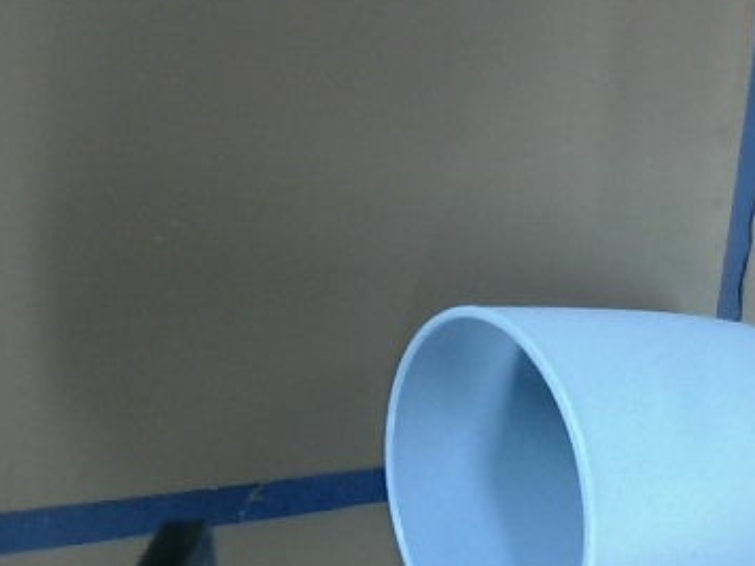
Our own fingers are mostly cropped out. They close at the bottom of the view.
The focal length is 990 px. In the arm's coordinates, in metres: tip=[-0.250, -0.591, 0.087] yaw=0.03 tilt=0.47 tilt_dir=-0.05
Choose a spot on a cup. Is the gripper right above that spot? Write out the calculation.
Cup: pixel (637, 478)
Where the gripper would land: (322, 384)
Error right in the image ≈ 0.037 m
Error up in the image ≈ -0.002 m
Image right, in the arm's axes = (cos(yaw), sin(yaw)) = (cos(0.03), sin(0.03)) = (1.000, 0.030)
Image up, in the arm's axes = (-sin(yaw), cos(yaw)) = (-0.030, 1.000)
Move = error right * image right + error up * image up = 0.037 * (1.000, 0.030) + (-0.002) * (-0.030, 1.000) = (0.037, -0.001) m
New position = tip + move = (-0.250, -0.591) + (0.037, -0.001) = (-0.213, -0.592) m
Length of the move = sqrt(0.037^2 + (-0.001)^2) = 0.037 m
Lined up (within 0.02 m)? 0.037 >= 0.02, so no
